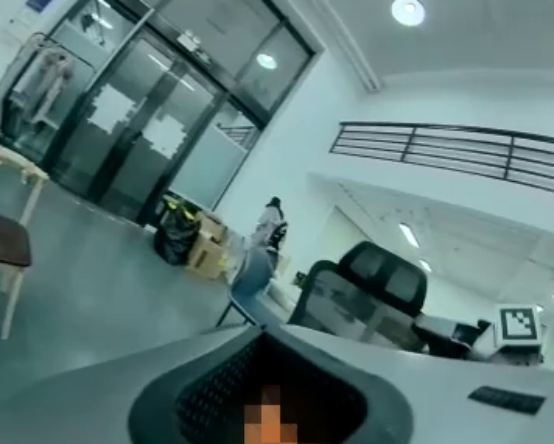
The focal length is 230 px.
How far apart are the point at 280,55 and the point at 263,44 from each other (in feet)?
1.328

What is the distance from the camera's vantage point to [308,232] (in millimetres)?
4879

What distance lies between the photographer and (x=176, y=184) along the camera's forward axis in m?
3.321

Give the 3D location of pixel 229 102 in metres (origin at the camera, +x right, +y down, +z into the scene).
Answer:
(-0.746, -1.902, 3.392)

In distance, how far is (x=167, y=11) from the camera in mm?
2349

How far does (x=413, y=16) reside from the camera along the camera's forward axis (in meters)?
2.519

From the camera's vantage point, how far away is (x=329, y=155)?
4.246 meters

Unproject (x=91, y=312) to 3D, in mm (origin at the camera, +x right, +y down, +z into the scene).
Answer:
(-1084, 558, 1124)

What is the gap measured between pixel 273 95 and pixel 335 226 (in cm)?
324.9

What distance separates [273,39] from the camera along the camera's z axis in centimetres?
342.7

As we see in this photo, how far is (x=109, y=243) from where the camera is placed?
2084 millimetres

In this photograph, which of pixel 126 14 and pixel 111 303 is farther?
pixel 126 14

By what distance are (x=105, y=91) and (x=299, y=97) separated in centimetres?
303.2

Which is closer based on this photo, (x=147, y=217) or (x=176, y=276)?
(x=176, y=276)

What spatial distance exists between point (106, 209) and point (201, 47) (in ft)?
8.843

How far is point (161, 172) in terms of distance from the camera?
10.232 ft
